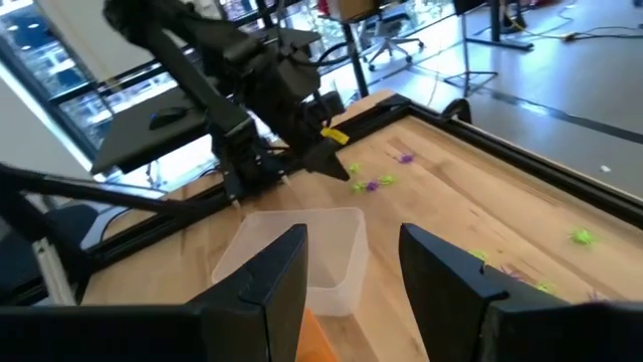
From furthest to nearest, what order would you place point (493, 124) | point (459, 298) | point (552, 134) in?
point (493, 124), point (552, 134), point (459, 298)

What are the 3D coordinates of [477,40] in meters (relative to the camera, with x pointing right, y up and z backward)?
(1.491, 1.393, -3.215)

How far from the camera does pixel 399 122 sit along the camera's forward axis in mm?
716

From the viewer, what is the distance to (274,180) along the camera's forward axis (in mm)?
669

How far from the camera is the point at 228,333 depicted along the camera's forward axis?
0.135 ft

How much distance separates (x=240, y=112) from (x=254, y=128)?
3.9 cm

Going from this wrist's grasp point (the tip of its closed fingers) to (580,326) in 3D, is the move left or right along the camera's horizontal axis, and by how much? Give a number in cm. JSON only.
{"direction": "right", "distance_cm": 2.0}

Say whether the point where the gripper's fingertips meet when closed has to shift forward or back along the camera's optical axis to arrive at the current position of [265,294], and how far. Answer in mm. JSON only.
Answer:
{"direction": "back", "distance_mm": 48}

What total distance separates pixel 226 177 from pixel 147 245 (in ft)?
0.669

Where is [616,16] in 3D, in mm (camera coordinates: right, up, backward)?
(2422, 1379, -2715)

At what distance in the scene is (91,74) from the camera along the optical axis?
2641mm

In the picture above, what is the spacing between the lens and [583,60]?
2364mm

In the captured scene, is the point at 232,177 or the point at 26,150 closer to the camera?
the point at 232,177

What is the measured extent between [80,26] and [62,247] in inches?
105.24

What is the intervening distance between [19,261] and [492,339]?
6.609 feet

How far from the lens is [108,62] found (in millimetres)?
2627

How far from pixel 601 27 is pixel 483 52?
0.874m

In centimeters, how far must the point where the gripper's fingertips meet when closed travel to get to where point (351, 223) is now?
34.0

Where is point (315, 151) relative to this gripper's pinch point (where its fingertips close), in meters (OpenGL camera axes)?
(-0.026, 0.058, -0.331)

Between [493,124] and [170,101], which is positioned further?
[493,124]

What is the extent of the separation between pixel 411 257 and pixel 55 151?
3803 mm

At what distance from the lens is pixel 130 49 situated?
8.617 feet

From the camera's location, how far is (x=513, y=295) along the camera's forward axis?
61mm

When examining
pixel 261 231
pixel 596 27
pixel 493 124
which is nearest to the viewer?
pixel 261 231

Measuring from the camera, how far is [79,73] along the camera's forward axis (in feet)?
9.486

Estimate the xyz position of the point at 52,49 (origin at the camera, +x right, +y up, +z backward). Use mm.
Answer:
(-2348, 1119, -2751)

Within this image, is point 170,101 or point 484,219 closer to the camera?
point 484,219
